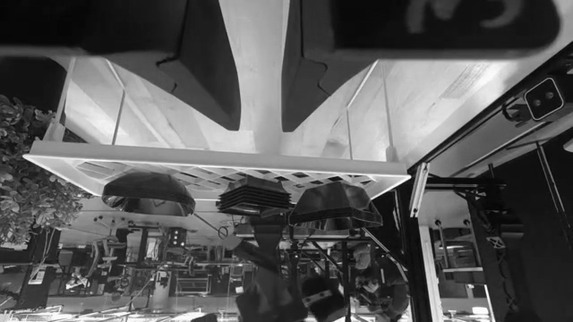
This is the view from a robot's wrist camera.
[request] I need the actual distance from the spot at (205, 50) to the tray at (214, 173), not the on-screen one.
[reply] Approx. 23.9 centimetres.
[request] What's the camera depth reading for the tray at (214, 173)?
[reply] Approx. 30.1 centimetres.
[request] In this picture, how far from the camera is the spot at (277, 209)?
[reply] Approx. 34.1 centimetres.
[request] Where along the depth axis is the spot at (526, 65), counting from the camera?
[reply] Approx. 35.5 centimetres.
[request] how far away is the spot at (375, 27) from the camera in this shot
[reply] Approx. 3.4 centimetres.
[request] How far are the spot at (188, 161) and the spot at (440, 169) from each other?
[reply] Approx. 63.7 centimetres.
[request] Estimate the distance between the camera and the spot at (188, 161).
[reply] Approx. 26.2 centimetres.
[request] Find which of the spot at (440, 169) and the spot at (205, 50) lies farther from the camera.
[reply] The spot at (440, 169).
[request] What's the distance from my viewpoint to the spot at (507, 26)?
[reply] Approx. 3.5 centimetres.
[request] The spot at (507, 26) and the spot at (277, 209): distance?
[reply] Approx. 31.8 centimetres.
